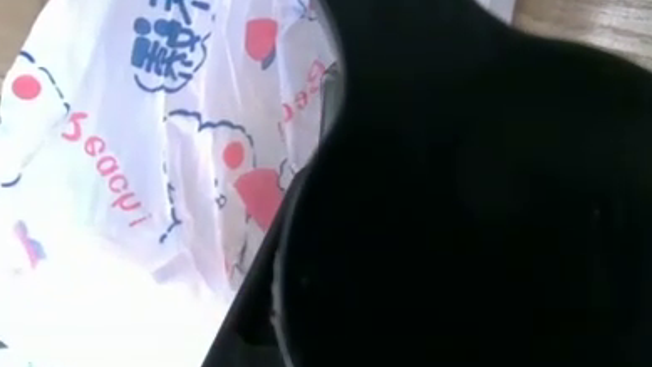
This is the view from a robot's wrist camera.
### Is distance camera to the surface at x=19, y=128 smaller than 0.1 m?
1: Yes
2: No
2

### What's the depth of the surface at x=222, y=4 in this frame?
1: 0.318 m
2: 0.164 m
1

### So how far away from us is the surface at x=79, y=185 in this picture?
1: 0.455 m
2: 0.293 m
2

